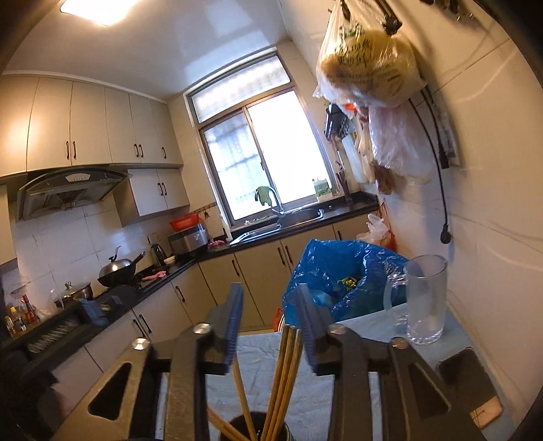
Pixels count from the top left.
Find any chopsticks and give the pixel. Answer in JSON. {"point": [285, 377]}
how far away is the spot at pixel (267, 218) from the camera in this shot
[metres] Answer in JSON. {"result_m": 2.00}
Depth check: which is nearer the camera, the spot at pixel (262, 227) or the spot at pixel (351, 231)? Answer in JSON. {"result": "spot at pixel (351, 231)"}
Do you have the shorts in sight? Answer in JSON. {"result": false}
